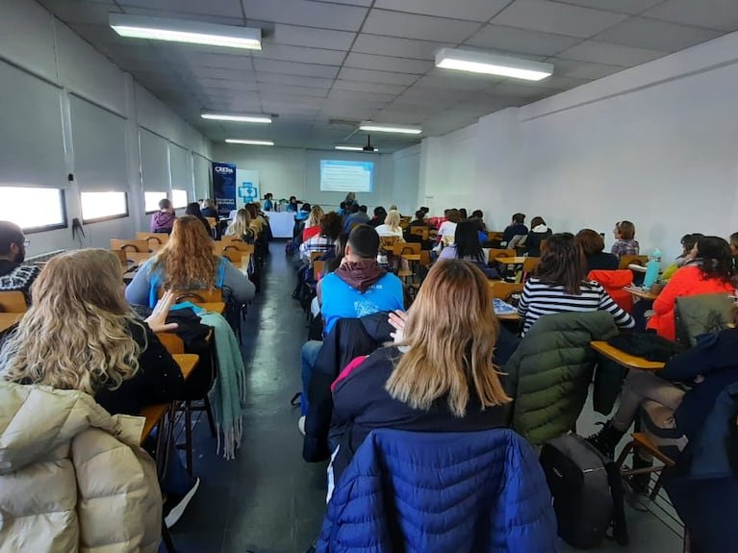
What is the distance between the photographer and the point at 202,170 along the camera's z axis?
1358 centimetres

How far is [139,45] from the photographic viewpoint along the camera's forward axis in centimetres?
522

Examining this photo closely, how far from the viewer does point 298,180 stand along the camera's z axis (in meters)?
16.1

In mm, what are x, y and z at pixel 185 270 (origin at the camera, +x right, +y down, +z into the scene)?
(-1097, -35, 2559)

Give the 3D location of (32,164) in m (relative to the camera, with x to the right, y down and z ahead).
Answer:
(-3.33, -1.11, 4.24)

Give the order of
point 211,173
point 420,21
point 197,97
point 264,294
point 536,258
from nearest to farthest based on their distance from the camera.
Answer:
point 420,21 → point 536,258 → point 264,294 → point 197,97 → point 211,173

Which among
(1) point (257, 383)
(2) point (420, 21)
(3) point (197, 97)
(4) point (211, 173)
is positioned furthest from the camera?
(4) point (211, 173)

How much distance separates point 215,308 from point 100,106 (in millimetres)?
4872

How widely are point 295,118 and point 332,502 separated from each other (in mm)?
9854

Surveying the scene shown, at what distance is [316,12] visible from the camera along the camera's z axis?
403 cm

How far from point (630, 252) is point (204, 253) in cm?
481

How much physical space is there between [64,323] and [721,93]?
6.02m

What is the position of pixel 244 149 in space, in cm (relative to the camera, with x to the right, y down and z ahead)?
(-460, -471, 1588)

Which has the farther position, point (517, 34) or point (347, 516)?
point (517, 34)

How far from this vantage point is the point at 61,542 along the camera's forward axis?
1.02 m

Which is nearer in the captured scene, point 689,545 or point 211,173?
point 689,545

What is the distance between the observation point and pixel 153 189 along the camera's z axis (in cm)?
815

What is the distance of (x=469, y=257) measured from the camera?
12.5 ft

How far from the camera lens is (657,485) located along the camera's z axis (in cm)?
212

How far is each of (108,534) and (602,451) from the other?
235 cm

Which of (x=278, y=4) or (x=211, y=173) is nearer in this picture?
(x=278, y=4)

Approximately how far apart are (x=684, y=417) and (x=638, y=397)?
0.37 meters

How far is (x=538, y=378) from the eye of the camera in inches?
74.9
